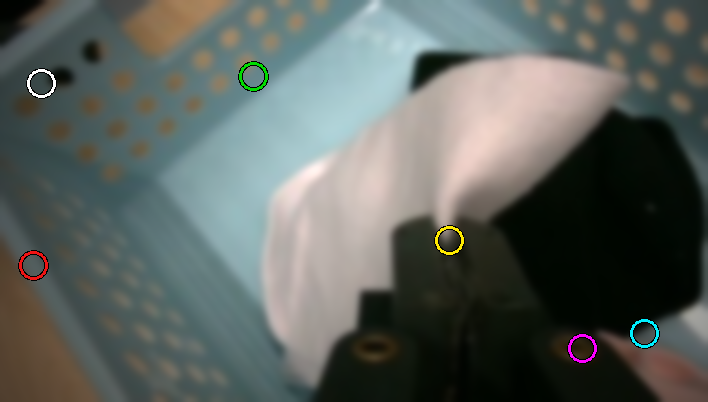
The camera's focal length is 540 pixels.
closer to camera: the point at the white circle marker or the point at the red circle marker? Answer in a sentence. For the point at the white circle marker versus the point at the red circle marker, closer to the camera is the point at the red circle marker.
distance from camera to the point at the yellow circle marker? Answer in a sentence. From the lens, the point at the yellow circle marker is about 10.6 centimeters away.
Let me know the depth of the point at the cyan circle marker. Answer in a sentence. The camera is separated from the point at the cyan circle marker by 18.4 centimeters.
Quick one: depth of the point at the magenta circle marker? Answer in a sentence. The distance between the lens and the point at the magenta circle marker is 6.8 centimeters.
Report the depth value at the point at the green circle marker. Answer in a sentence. The distance between the lens and the point at the green circle marker is 25.7 centimeters.
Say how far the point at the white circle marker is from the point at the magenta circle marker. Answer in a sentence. The point at the white circle marker and the point at the magenta circle marker are 20.1 centimeters apart.
